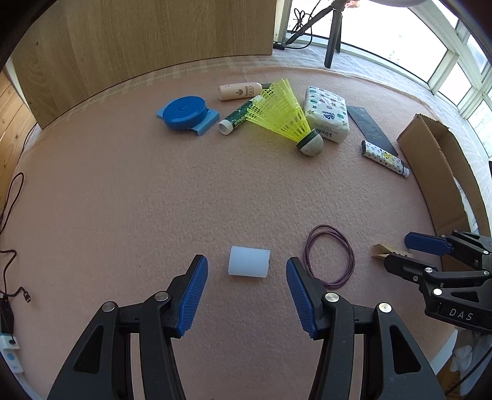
Query: The small white cylinder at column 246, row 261 is fixed in place. Closer to the camera or farther from it: which way does the beige bottle have to go to reach it?
Result: Closer.
Query: In the image, to move the small white cylinder to the yellow shuttlecock, is the direction down or up?
Result: Up.
Query: Estimate the width of the small white cylinder: is it above 6.9 cm? (yes/no)
Result: No.
